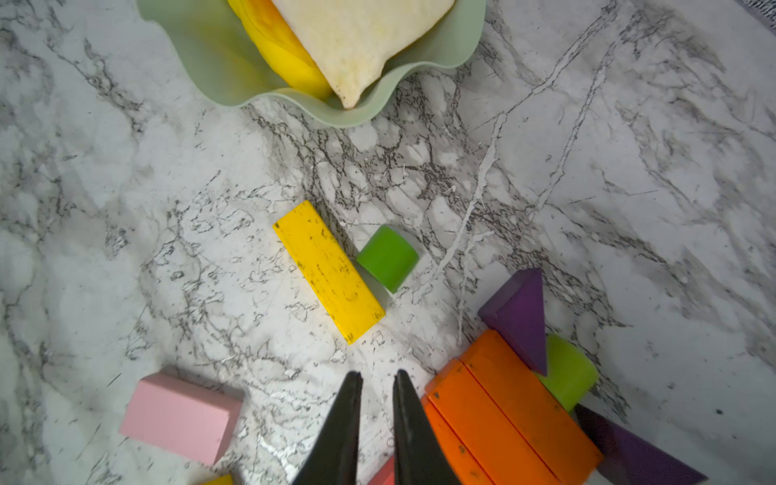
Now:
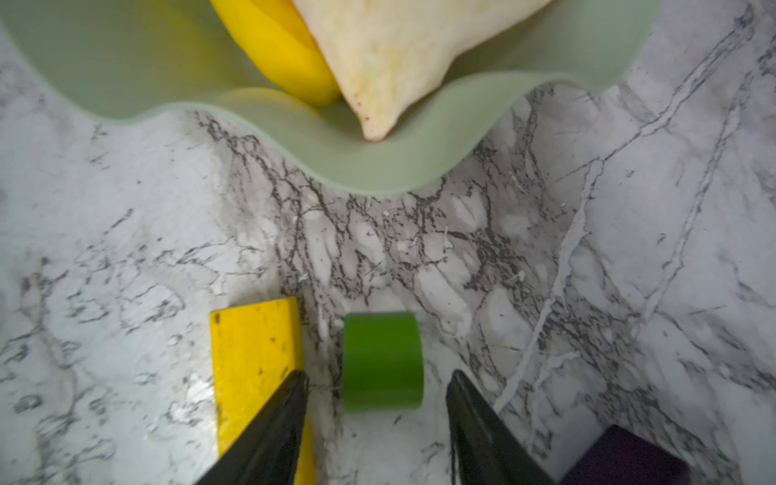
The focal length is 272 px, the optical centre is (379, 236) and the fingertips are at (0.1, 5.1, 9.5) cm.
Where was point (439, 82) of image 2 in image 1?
[379, 74]
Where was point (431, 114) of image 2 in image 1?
[377, 91]
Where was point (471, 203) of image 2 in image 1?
[419, 148]
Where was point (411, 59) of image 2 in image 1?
[363, 65]
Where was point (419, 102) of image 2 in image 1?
[370, 86]
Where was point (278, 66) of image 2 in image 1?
[296, 78]
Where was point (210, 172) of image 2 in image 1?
[261, 146]
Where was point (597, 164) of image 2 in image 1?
[502, 116]
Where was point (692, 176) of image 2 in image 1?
[570, 116]
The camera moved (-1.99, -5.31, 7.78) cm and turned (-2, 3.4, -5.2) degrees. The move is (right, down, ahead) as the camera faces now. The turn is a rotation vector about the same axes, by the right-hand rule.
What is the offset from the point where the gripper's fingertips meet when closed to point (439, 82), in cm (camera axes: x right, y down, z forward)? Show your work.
Same point in image 1: (379, 74)
Lens distortion: small
Without the rotation = (379, 74) rotated by (2, -3.4, 5.2) degrees = (378, 61)
Parallax in x = 378 - 439 = -61 px
Pixels from centre = 378 - 379 = -1 px
Depth = (focal length * move right - pixels from centre * move ahead) / parallax = (272 * (-1.99) - (-1) * 7.78) / (-61) = (-541.28 - (-7.78)) / (-61) = -533.5 / (-61) = 8.7 cm
Right of the camera: about 1.9 cm
Down from the camera: about -4.6 cm
From the fingertips = (right, down, depth) - fingertips = (1.9, -4.6, 8.7) - (0.1, 5.1, 9.5) = (1.8, -9.7, -0.8) cm
Between the fingers? no
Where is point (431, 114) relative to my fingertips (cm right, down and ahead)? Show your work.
Same point in image 1: (377, 91)
Lens distortion: small
Without the rotation = (377, 91) rotated by (2, -3.4, 5.2) degrees = (375, 78)
Parallax in x = 375 - 431 = -56 px
Pixels from centre = 375 - 379 = -4 px
Depth = (focal length * move right - pixels from centre * move ahead) / parallax = (272 * (-1.99) - (-4) * 7.78) / (-56) = (-541.28 - (-31.12)) / (-56) = -510.16 / (-56) = 9.1 cm
Right of the camera: about 1.8 cm
Down from the camera: about -3.8 cm
From the fingertips = (right, down, depth) - fingertips = (1.8, -3.8, 9.1) - (0.1, 5.1, 9.5) = (1.7, -8.9, -0.4) cm
Between the fingers? no
